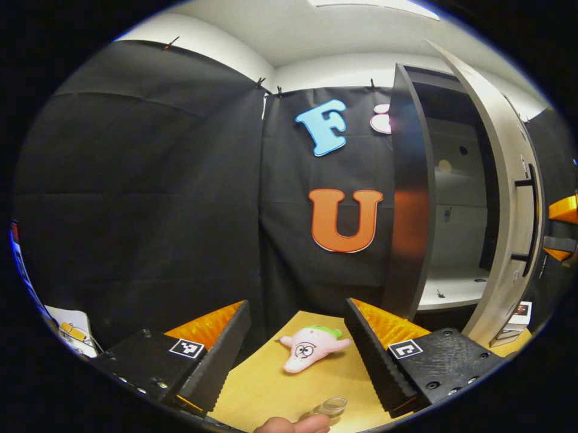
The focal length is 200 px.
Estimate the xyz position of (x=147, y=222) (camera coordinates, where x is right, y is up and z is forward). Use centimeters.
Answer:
(-46.8, -2.0, 50.4)

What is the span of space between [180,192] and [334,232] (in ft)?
2.016

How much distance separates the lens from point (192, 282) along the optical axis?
2.035 ft

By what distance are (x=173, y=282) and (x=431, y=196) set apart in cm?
79.3

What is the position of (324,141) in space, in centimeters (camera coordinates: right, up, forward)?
(15.9, 39.5, 80.3)

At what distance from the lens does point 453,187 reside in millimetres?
430

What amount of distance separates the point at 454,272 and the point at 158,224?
957mm

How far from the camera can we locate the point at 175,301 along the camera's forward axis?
56.2 cm

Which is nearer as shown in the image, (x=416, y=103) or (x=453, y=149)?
(x=416, y=103)

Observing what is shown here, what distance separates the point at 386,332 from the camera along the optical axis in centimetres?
8.2

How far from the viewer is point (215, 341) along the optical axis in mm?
81

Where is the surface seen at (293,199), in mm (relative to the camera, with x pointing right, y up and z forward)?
(19, 81, 822)

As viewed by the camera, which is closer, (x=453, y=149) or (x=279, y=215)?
(x=453, y=149)

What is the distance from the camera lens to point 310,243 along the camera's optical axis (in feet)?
2.592

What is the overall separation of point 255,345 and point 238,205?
2.700ft

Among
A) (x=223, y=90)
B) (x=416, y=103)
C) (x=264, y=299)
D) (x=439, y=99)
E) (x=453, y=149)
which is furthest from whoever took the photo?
(x=264, y=299)

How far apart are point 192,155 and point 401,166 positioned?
0.679 m

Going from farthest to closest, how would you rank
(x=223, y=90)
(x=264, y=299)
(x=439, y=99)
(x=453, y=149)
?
1. (x=264, y=299)
2. (x=223, y=90)
3. (x=453, y=149)
4. (x=439, y=99)

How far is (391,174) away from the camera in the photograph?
0.694 metres

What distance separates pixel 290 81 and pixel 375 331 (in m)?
1.278

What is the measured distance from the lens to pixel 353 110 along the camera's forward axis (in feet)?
2.476

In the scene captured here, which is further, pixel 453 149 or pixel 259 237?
pixel 259 237

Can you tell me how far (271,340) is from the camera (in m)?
0.538
